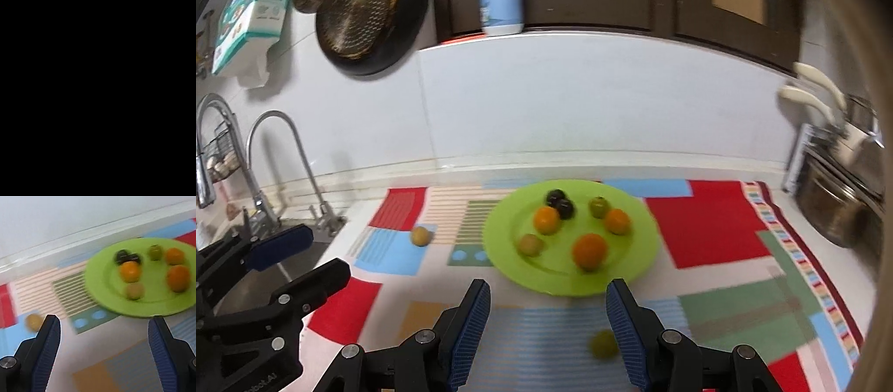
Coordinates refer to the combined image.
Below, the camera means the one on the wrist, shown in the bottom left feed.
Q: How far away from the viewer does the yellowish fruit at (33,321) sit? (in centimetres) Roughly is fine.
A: Its depth is about 31 centimetres.
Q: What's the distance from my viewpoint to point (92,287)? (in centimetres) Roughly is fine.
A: It's about 35 centimetres away.
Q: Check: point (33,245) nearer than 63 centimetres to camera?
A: Yes.
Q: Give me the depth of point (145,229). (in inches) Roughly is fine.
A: Roughly 18 inches from the viewpoint.
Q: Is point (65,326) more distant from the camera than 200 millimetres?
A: Yes.
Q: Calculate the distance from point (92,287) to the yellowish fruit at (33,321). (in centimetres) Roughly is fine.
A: 11 centimetres or so.
